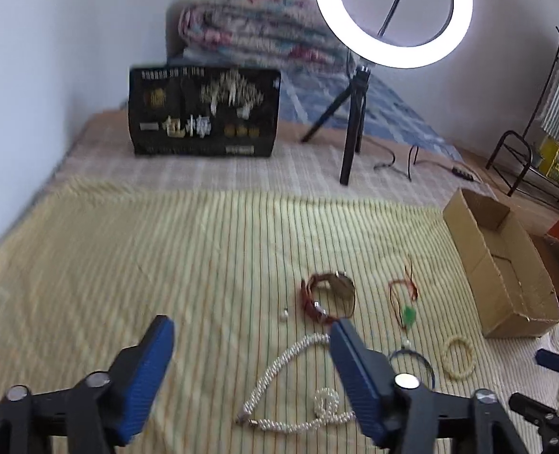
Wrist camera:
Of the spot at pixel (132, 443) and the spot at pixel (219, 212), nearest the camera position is the spot at pixel (132, 443).
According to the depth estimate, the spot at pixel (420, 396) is 6.4 centimeters from the camera.
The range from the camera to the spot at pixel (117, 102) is 59.5 centimeters.
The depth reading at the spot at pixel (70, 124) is 39.7 centimeters.
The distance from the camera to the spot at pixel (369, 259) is 36.3 centimeters.
